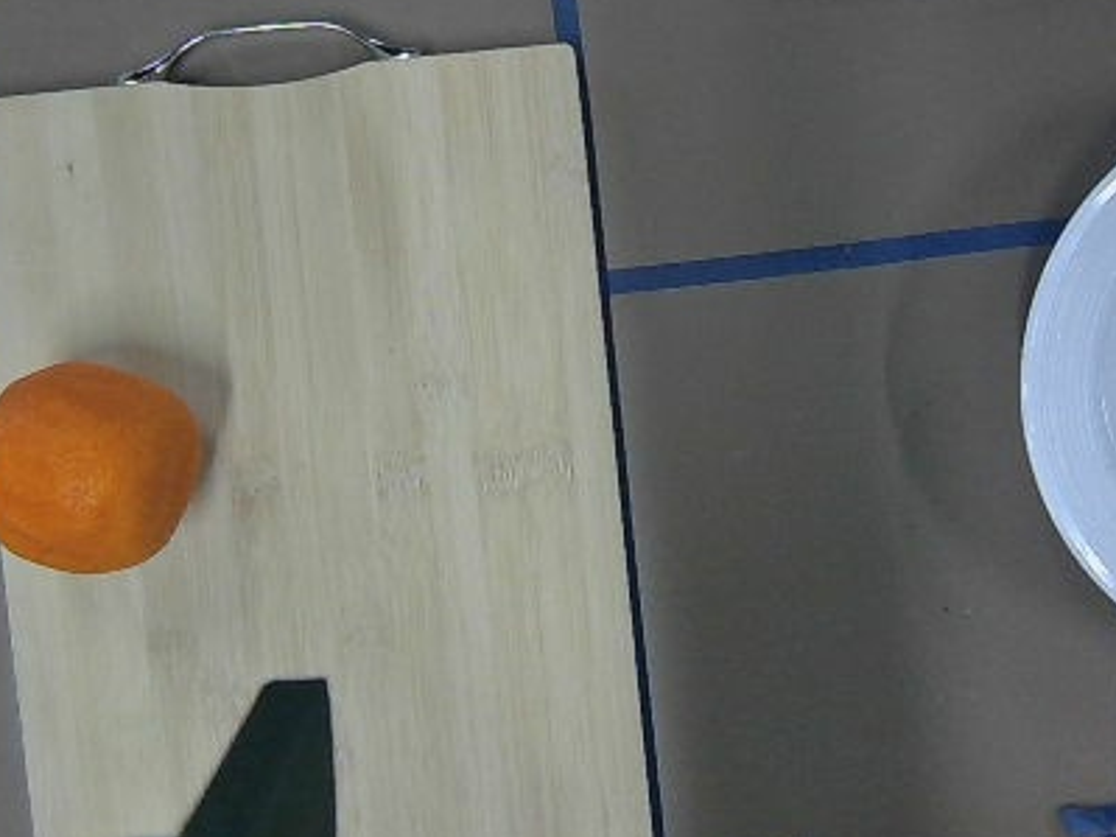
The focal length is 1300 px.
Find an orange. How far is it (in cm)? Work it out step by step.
Position in the image: (90, 452)
Endpoints: (50, 567), (116, 370)
Size in the image = sqrt((116 - 50)**2 + (567 - 370)**2) = 208 px
Actual size ~ 7.0 cm
Depth = focal length * actual size / size in the image = 1300 * 7.0 / 208 = 43.8 cm
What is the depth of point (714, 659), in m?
0.521
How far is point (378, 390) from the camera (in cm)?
50.7
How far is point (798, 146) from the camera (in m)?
0.514
